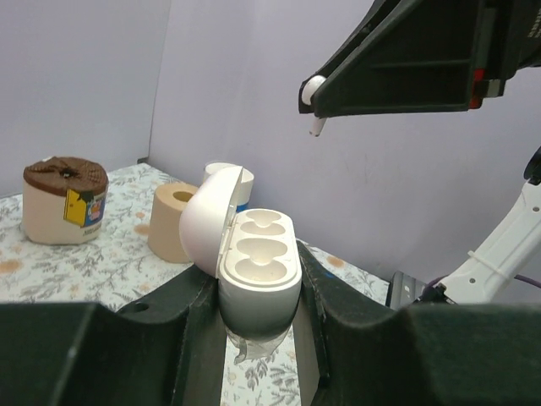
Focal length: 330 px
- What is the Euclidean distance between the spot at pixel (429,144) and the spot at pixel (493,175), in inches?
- Approx. 5.1 in.
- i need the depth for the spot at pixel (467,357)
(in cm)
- Approx. 3.1 cm.
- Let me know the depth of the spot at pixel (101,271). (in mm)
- Approx. 516 mm.
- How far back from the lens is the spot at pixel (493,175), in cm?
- Approx. 63.0 cm.
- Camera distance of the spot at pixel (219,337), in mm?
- Approx. 104 mm.
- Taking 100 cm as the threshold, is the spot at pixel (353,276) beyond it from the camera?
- No.
